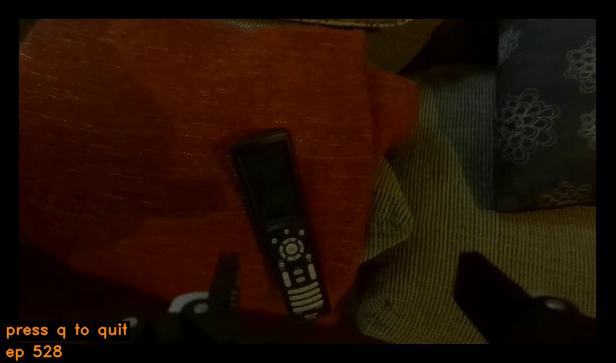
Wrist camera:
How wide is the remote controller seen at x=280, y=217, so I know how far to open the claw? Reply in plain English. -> Close to 5.3 centimetres.
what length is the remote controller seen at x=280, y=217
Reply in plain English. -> About 21.0 centimetres.
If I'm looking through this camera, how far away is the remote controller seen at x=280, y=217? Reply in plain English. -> It's roughly 41.2 centimetres from the lens.
